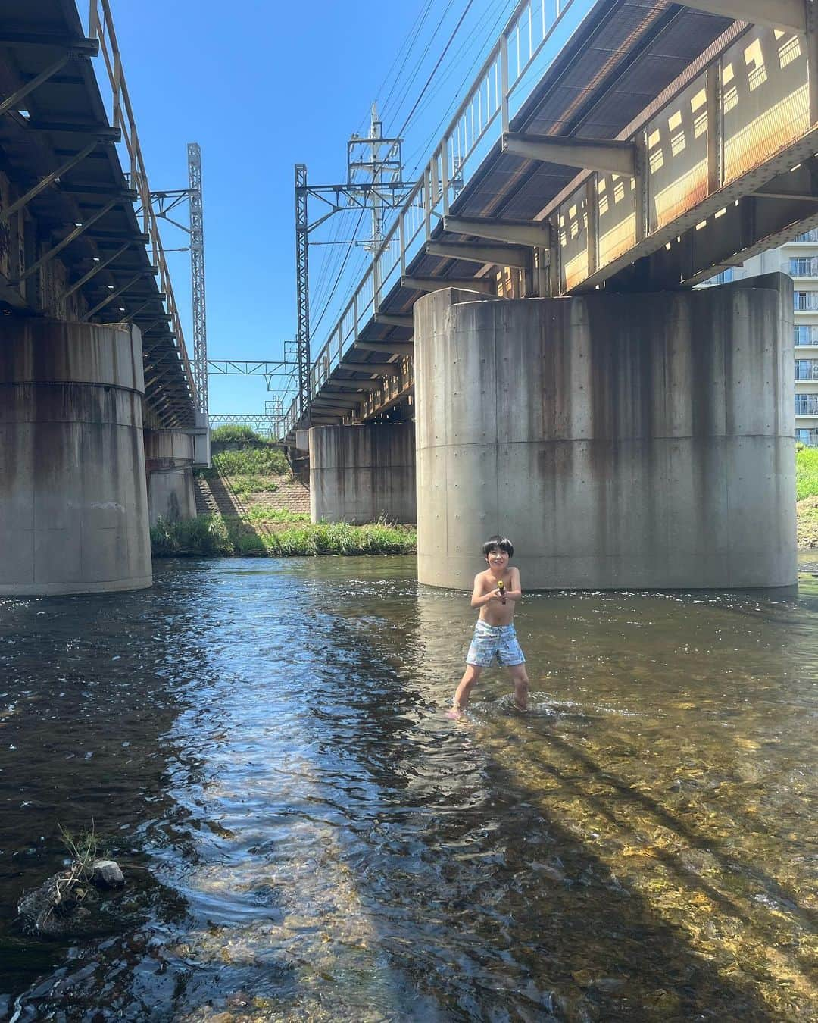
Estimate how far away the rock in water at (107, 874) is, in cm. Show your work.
Opposite edges: (90, 875), (124, 875)
Real size ≈ 16.8 cm
Size in pixels = 124 − 90 = 34 px
Focal length ≈ 860 px
Depth = focal length × real size ÷ size in pixels = 860 × 16.8 ÷ 34 = 424.9 cm
